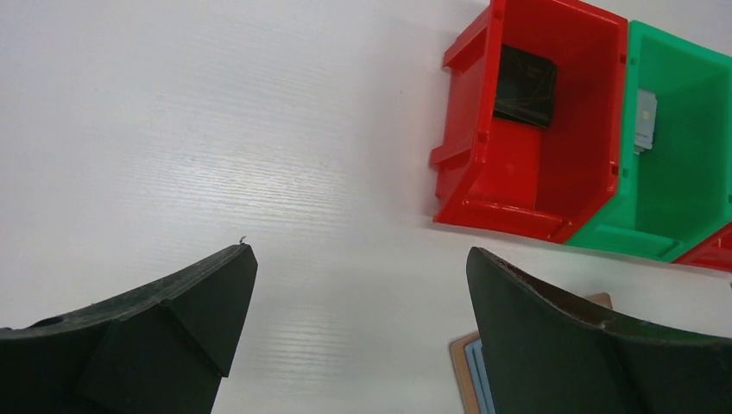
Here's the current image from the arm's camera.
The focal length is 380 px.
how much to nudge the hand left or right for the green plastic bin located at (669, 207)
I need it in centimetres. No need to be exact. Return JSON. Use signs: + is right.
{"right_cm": 28}
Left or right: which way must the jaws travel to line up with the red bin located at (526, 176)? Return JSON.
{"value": "right"}
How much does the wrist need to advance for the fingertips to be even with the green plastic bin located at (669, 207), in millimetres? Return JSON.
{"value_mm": 143}
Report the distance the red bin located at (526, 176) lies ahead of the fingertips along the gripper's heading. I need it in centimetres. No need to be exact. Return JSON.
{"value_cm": 16}
